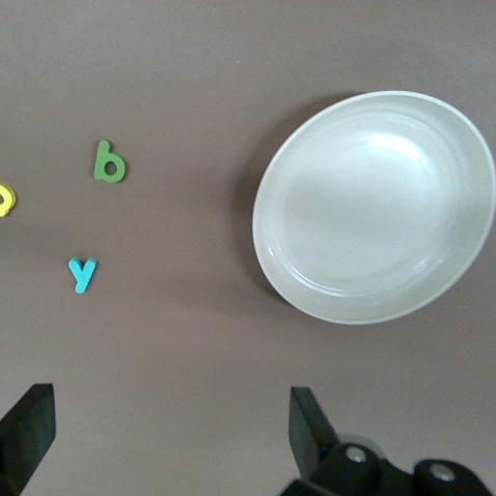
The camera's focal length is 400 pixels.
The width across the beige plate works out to 7.8 in.
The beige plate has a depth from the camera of 13.5 in.
